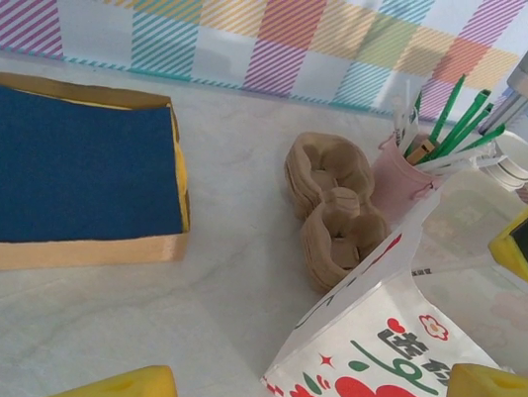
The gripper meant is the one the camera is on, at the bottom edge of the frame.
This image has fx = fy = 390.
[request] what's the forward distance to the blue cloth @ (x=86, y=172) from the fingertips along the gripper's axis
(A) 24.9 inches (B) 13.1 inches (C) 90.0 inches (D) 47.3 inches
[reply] B
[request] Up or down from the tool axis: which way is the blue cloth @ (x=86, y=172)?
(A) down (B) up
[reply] A
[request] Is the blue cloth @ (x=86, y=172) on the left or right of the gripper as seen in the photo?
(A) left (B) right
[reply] A
